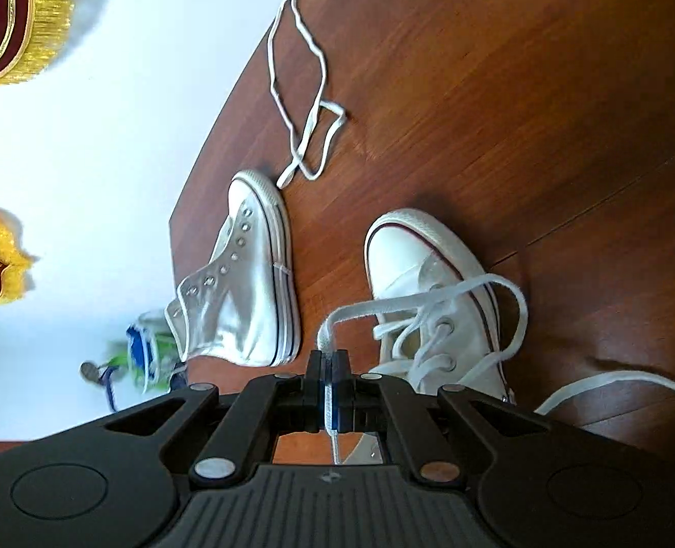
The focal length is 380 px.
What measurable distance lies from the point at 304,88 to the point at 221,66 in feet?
0.788

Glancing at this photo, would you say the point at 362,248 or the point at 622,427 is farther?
the point at 362,248

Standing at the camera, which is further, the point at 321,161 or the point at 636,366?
the point at 321,161

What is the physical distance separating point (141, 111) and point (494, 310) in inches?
25.85

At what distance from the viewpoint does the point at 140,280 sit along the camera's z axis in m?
1.224

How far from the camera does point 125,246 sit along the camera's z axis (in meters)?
0.996

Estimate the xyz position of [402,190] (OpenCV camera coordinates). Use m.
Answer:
(0.054, -0.068, 0.306)

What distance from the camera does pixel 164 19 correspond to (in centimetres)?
42.7

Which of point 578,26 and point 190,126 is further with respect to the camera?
point 190,126

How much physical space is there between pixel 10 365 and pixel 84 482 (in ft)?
6.953

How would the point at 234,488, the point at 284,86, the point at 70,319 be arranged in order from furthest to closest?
1. the point at 70,319
2. the point at 284,86
3. the point at 234,488

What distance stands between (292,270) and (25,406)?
1986 millimetres

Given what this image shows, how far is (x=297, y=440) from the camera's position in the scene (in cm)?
44.0

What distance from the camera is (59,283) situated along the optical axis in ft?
3.476

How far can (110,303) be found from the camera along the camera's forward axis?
4.389ft

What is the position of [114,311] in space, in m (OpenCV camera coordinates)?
(-0.958, 0.166, 1.433)

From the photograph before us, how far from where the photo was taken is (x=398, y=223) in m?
0.253

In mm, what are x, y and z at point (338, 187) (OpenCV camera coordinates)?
(1, -86, 373)

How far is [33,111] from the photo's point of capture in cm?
46.3

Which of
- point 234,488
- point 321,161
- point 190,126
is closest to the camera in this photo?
point 234,488

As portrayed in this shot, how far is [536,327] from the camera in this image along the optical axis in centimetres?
21.8

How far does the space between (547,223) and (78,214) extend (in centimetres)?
96.8

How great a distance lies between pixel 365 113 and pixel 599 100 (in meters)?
0.218
